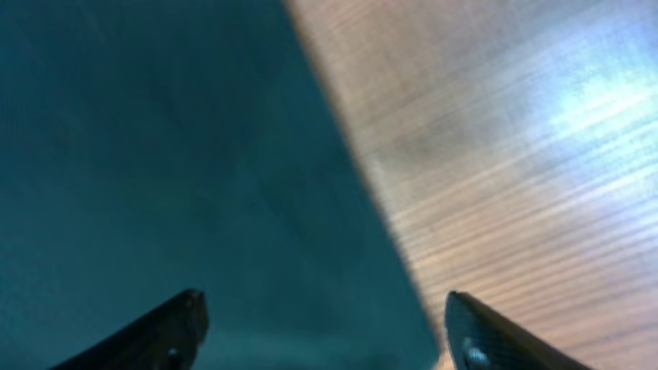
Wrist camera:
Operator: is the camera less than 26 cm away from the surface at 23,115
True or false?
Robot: true
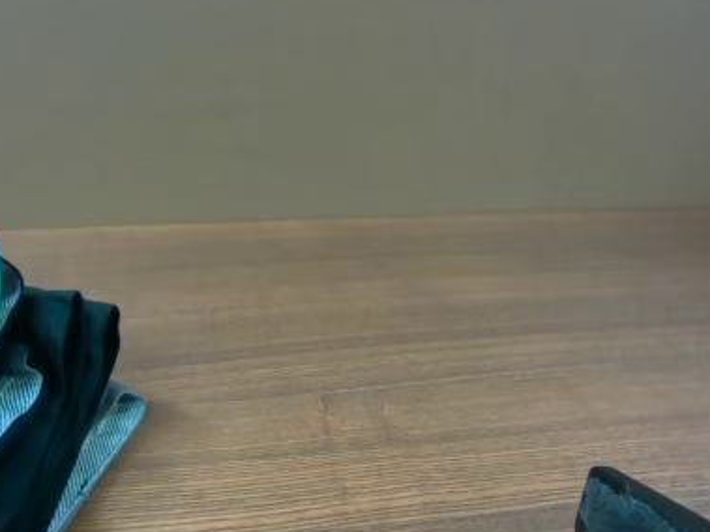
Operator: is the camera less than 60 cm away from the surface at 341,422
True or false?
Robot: true
